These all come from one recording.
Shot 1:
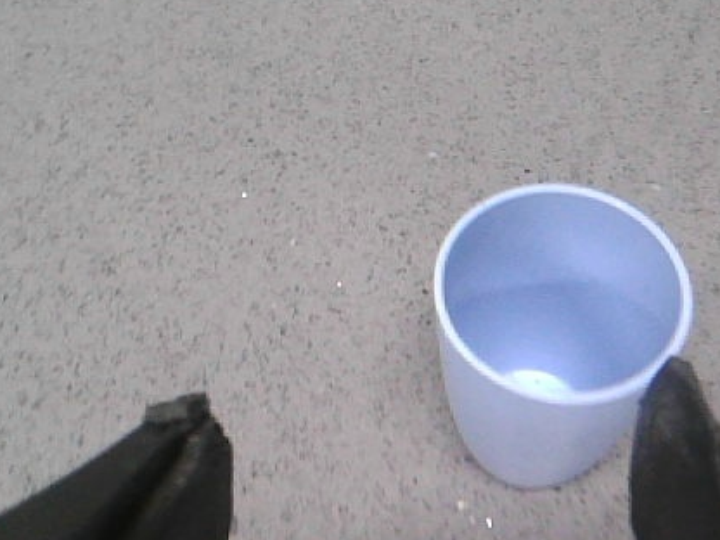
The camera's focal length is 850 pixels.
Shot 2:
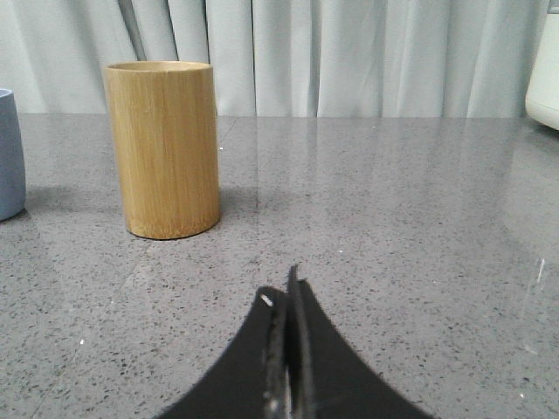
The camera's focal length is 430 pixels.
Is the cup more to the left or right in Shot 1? Right.
